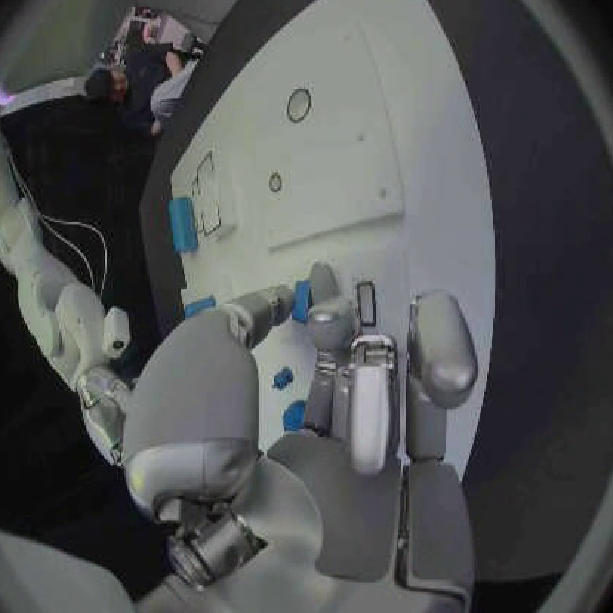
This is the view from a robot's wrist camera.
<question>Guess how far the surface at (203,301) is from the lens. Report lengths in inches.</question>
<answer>8.4</answer>
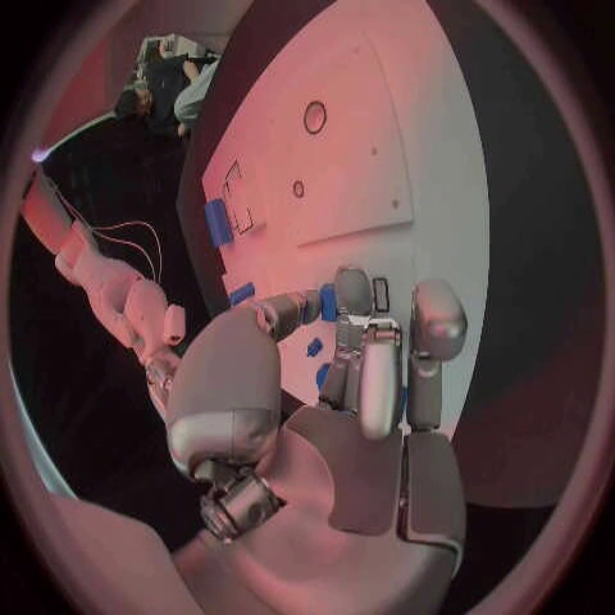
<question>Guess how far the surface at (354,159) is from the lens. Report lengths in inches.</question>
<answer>4.0</answer>
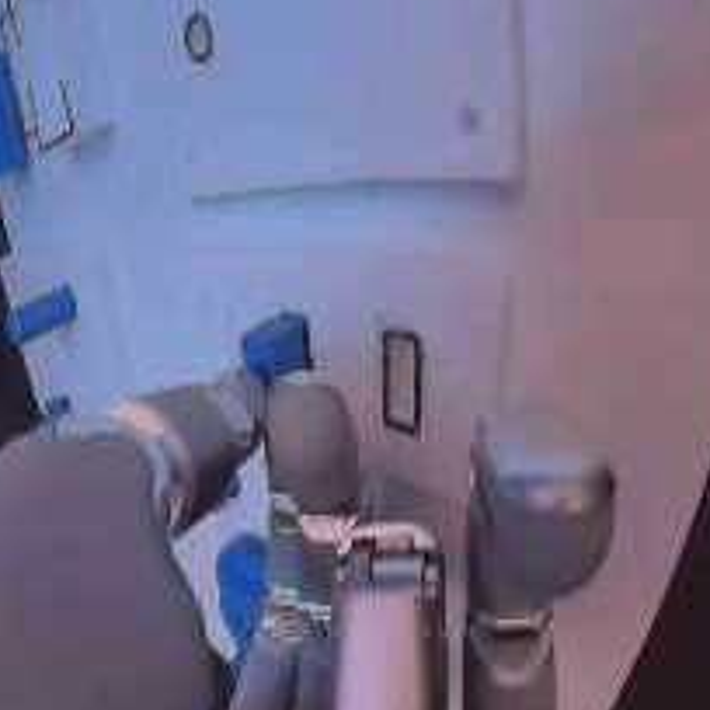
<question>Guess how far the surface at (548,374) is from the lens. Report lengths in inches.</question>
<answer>4.5</answer>
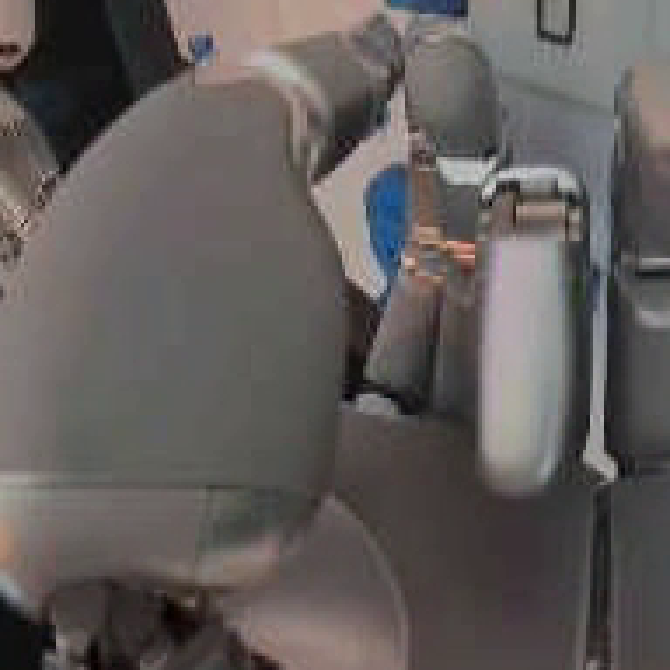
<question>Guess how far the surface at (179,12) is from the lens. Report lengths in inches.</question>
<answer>11.2</answer>
